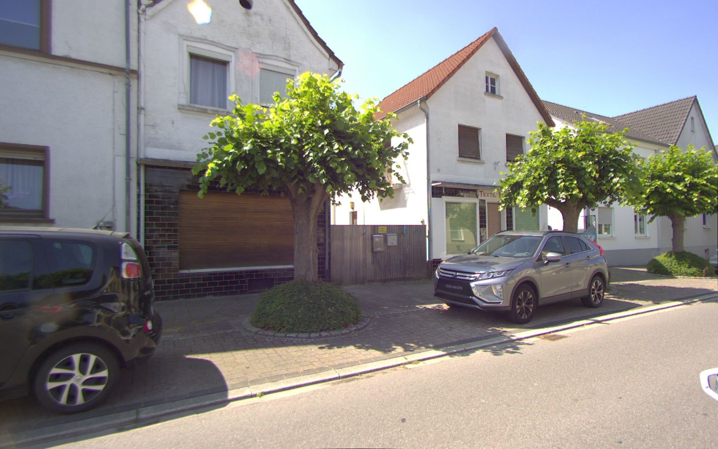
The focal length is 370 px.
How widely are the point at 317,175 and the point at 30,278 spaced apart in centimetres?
352

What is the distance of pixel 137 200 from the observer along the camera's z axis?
26.9 feet

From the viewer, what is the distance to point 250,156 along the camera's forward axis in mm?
5784

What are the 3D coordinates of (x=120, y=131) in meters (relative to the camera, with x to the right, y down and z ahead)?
(-5.29, -2.01, 8.07)

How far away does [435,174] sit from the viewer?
1270 cm

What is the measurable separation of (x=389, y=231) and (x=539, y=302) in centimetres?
498

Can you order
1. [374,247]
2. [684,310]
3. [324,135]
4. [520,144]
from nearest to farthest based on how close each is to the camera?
[324,135]
[684,310]
[374,247]
[520,144]

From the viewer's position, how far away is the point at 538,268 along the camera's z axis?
7.03 metres

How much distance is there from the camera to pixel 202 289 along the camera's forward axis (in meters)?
8.94

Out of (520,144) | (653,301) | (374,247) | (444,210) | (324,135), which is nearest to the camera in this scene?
(324,135)

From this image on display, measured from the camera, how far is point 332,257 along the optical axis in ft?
35.4

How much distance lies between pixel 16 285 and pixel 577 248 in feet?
30.4

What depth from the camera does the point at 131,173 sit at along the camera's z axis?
8.19m

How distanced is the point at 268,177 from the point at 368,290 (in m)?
4.60

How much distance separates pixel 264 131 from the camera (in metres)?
6.23

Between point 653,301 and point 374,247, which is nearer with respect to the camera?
point 653,301

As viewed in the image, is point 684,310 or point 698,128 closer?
point 684,310

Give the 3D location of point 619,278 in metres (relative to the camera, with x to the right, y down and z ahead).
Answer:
(8.76, 1.67, 12.49)

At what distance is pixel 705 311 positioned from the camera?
24.5ft

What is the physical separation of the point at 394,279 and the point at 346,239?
2.04m

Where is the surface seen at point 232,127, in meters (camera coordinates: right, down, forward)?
(-1.93, -1.44, 5.51)

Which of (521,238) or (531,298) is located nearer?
(531,298)

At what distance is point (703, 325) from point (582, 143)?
5131 millimetres
